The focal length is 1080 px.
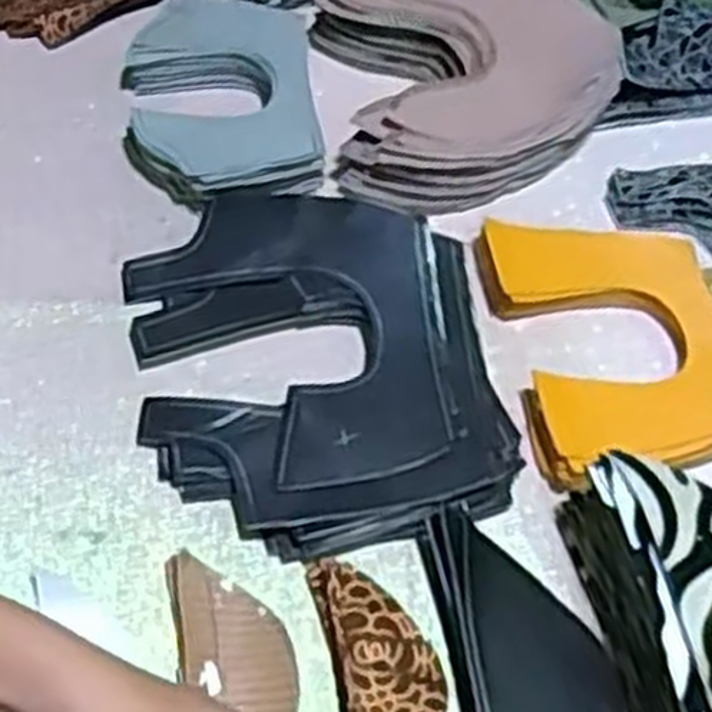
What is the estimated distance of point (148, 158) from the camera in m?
0.64

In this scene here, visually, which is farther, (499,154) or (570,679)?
(499,154)

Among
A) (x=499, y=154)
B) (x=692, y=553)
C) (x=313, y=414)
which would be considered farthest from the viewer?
(x=499, y=154)

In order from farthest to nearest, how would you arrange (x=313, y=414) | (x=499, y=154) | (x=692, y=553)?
(x=499, y=154), (x=313, y=414), (x=692, y=553)

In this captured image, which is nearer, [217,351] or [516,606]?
[516,606]

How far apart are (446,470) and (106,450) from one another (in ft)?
0.58

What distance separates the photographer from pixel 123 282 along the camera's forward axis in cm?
62.0

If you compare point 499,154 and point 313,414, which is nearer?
point 313,414

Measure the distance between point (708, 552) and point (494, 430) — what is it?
0.11 meters

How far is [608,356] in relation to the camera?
0.68m

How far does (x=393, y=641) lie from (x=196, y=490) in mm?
119

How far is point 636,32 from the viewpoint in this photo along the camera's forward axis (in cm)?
75.7

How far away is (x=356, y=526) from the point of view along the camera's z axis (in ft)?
1.86

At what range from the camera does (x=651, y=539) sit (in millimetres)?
535

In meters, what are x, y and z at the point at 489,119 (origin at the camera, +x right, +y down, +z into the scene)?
(0.081, -0.148, 0.679)

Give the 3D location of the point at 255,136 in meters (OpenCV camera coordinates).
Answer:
(-0.062, -0.136, 0.658)

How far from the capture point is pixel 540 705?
53.7 centimetres

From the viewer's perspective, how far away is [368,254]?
629 mm

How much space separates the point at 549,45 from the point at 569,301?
0.558ft

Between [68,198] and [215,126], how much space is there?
0.10 metres

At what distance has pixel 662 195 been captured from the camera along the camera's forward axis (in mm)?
712

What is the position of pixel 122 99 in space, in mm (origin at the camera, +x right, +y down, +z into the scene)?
(-156, -172, 698)

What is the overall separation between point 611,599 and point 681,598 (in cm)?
5.7
